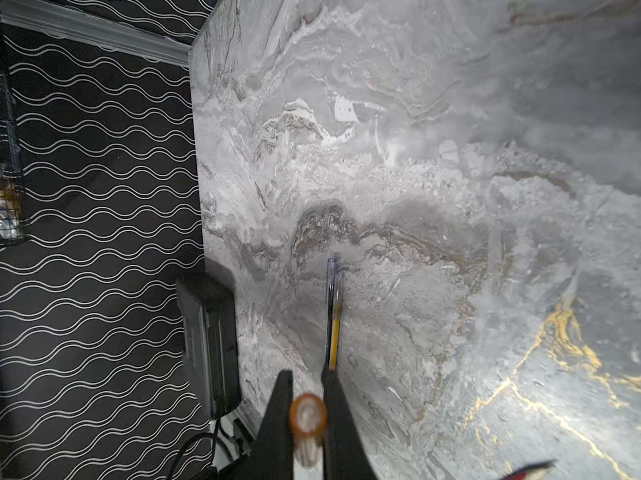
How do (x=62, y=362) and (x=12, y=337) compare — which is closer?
(x=12, y=337)

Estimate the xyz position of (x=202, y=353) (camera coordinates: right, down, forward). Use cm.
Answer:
(-21.7, 19.4, 49.4)

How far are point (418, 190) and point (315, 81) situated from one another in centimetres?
16.3

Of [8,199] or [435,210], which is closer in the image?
[435,210]

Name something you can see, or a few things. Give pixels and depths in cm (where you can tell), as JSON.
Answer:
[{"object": "clear cover", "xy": [331, 270]}, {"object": "yellow pencil", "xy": [333, 332], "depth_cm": 29.7}]

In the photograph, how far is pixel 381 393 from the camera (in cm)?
25.8

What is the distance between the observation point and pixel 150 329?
2.040ft

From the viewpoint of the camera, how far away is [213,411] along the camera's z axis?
502 mm

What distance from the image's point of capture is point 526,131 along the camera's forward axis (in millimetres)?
155

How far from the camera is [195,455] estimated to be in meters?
0.71

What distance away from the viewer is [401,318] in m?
0.23

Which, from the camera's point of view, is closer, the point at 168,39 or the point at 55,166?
the point at 55,166

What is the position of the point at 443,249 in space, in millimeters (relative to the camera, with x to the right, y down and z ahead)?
(90, 6, 199)

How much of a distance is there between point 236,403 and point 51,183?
528mm

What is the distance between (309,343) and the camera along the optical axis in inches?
13.37

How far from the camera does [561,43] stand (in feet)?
0.46

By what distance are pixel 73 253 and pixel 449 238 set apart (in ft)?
2.20

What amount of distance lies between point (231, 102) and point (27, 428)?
26.81 inches
